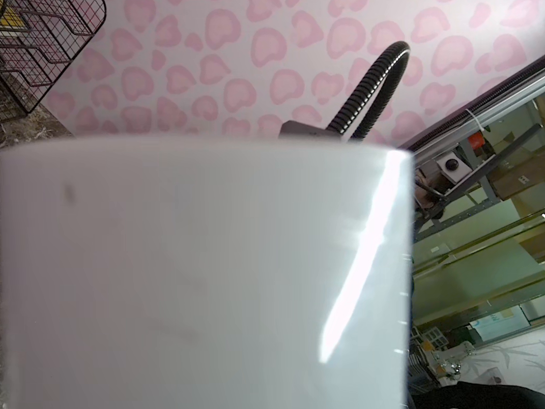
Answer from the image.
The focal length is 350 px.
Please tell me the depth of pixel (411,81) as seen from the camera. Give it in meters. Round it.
0.78
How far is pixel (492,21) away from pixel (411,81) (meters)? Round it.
0.15
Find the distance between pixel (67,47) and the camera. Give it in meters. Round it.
0.64
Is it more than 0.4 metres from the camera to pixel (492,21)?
yes
